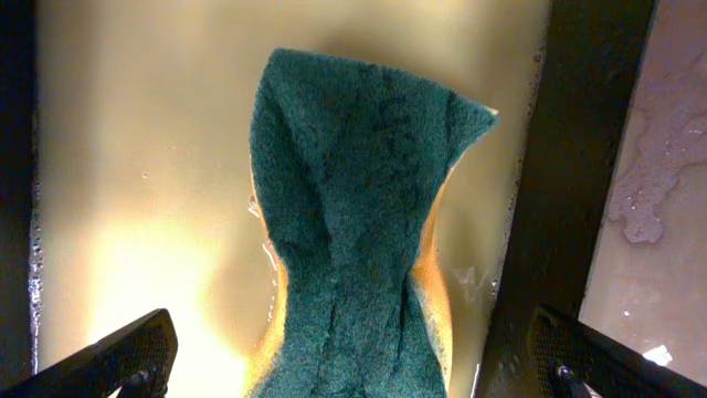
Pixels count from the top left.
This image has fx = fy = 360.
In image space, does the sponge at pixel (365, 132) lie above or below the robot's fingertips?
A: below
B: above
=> B
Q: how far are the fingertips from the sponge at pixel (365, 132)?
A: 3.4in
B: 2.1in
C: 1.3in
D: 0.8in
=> B
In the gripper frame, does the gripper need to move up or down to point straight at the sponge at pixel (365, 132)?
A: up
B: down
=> A
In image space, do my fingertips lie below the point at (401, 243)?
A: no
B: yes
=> B
